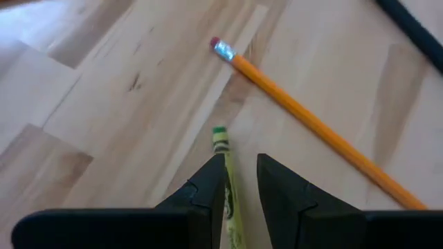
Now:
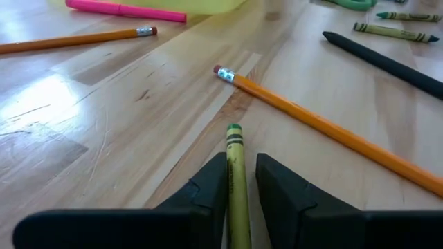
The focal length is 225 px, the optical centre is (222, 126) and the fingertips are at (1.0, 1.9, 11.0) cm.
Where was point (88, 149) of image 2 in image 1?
[94, 158]
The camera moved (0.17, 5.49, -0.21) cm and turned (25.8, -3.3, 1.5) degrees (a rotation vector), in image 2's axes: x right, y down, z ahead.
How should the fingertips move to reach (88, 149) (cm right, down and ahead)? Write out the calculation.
In image 1: (94, 158)
Lens distortion: small
With the camera's turn undone = (94, 158) rotated by (-25.8, 3.3, -1.5) degrees = (91, 278)
Shift in y = 278 − 149 = 129 px
Pixels from centre = 278 − 126 = 152 px
Depth = (focal length × move down − pixels from centre × move ahead) ÷ shift = (225 × 5.49 − 152 × (-0.21)) ÷ 129 = (1235.25 − (-31.92)) ÷ 129 = 1267.17 ÷ 129 = 9.8 cm
Right of the camera = (x − centre x) × depth ÷ focal length = (88 − 222) × 9.8 ÷ 225 = -5.8 cm
Down from the camera = (y − centre y) × depth ÷ focal length = (149 − 126) × 9.8 ÷ 225 = 1.0 cm
From the fingertips = (right, down, depth) − fingertips = (-5.8, 1.0, 9.8) − (1.0, 1.9, 11.0) = (-6.8, -0.9, -1.2) cm
Between the fingers? no
